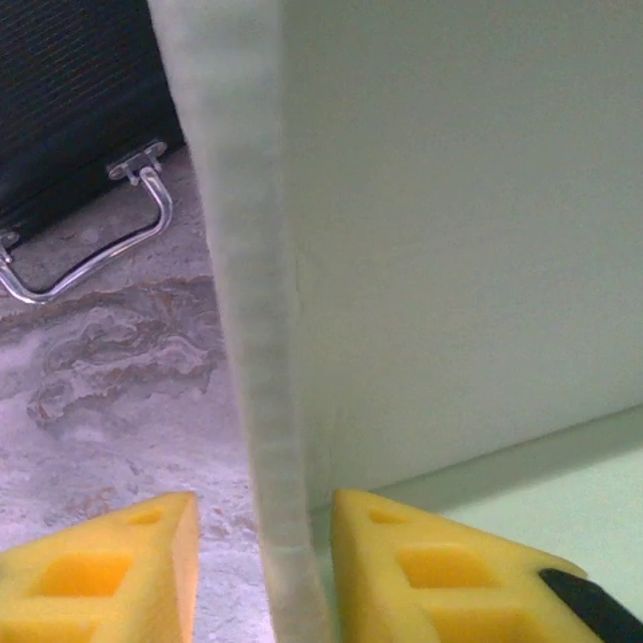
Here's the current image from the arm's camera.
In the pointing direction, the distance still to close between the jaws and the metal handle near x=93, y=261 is 21.5 cm.
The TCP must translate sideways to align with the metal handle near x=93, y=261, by 9.6 cm left.
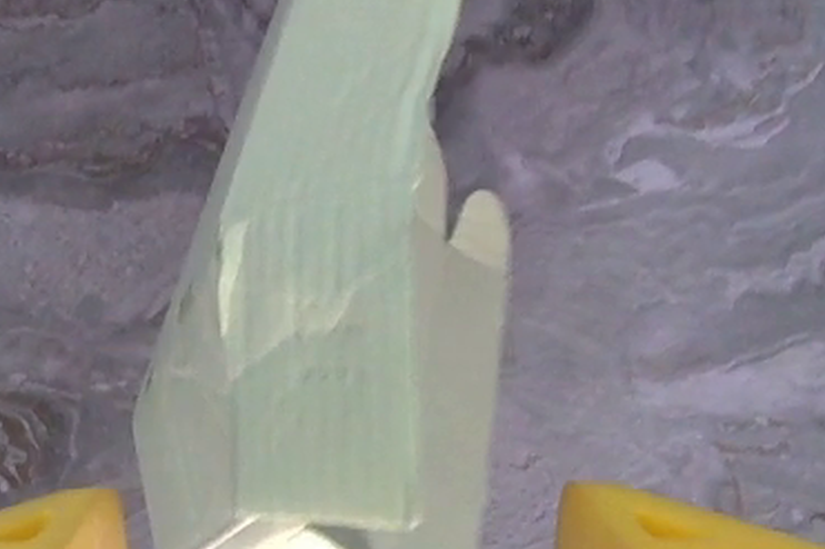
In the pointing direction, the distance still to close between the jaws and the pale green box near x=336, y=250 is 4.1 cm.
